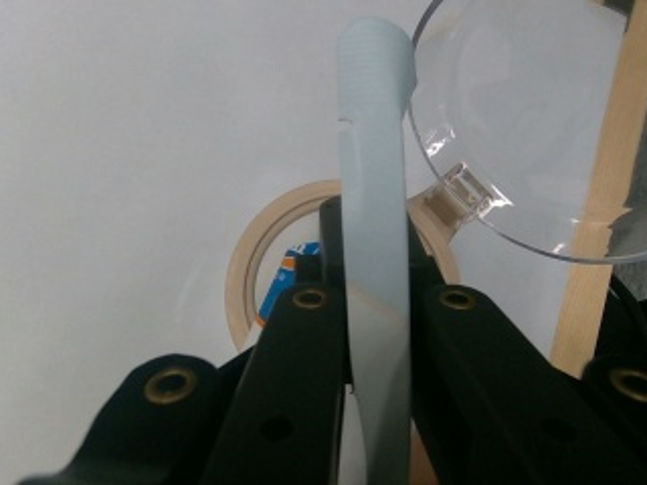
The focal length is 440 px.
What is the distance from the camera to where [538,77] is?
0.275m

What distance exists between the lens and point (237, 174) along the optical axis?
0.249 m

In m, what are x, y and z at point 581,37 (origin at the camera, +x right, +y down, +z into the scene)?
(0.169, -0.134, 0.283)

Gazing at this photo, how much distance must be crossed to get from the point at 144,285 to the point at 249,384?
0.636ft

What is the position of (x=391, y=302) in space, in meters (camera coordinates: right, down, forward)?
(0.012, 0.011, 0.078)

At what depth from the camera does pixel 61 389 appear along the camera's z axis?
0.222 meters

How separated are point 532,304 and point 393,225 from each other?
7.93 inches

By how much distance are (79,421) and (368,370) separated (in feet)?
0.672

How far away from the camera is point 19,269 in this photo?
0.232 m

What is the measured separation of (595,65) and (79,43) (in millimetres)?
320

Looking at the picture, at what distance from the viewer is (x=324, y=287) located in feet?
0.277

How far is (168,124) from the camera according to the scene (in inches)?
9.93

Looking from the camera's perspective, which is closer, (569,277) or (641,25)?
(569,277)

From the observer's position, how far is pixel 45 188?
0.789ft

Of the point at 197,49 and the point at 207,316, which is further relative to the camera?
the point at 197,49

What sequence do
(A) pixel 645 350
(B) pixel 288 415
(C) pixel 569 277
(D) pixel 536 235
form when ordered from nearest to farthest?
(B) pixel 288 415
(D) pixel 536 235
(C) pixel 569 277
(A) pixel 645 350

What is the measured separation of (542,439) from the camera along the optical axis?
0.050 meters

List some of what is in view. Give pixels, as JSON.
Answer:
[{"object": "thin pale blue strip", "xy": [371, 122]}, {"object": "clear plastic cup", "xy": [587, 130]}]
